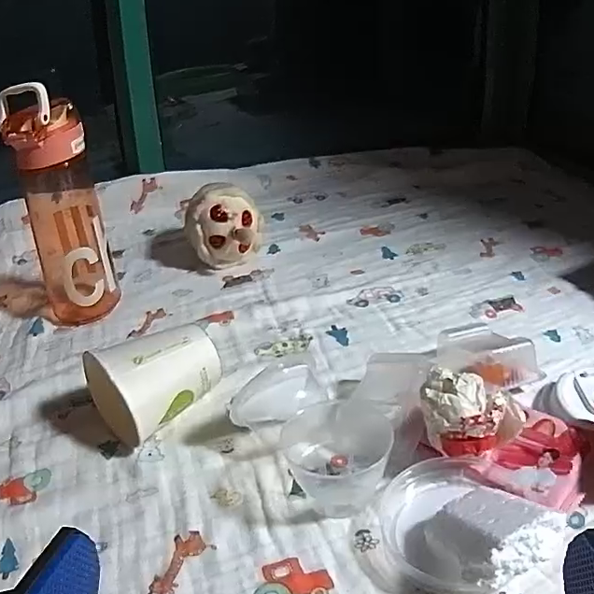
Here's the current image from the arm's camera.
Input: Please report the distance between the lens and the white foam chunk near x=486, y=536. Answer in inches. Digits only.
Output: 10.5
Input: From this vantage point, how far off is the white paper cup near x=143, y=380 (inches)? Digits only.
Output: 14.5
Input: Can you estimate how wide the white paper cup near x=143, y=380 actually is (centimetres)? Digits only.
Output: 6.1
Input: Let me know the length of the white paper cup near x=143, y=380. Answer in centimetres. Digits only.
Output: 9.7
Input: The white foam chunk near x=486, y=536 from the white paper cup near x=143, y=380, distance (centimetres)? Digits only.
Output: 23.7
